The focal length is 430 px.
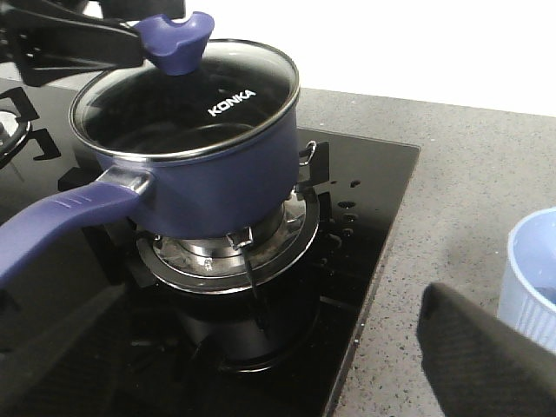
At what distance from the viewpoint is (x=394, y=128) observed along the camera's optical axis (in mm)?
512

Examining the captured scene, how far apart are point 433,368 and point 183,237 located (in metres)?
0.231

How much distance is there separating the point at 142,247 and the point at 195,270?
6.4 cm

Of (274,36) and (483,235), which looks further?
(274,36)

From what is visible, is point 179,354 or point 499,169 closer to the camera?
point 179,354

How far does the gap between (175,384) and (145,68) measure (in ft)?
0.761

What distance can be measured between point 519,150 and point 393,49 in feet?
0.608

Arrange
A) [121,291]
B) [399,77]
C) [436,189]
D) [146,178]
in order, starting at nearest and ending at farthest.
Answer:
[121,291], [146,178], [436,189], [399,77]

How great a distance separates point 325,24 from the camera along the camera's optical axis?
54.0cm

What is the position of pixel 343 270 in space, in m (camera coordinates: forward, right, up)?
(0.368, 0.058, -0.062)

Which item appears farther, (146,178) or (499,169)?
(499,169)

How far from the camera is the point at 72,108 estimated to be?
29.9cm

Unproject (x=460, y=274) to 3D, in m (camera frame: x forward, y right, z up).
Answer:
(0.356, 0.153, -0.063)

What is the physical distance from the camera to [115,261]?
404 mm

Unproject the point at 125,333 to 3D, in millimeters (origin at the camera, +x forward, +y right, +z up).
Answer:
(103, -36, -32)

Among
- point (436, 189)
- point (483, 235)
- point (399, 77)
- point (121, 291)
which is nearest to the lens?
point (121, 291)

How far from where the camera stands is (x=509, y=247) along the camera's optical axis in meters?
0.241

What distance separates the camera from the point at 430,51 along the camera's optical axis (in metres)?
0.504

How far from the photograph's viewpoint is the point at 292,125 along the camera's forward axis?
30.8cm

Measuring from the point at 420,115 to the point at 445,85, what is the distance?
4.6 cm

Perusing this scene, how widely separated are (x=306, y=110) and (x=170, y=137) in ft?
1.064

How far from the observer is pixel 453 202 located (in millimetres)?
415

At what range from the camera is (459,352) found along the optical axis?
9.4 cm
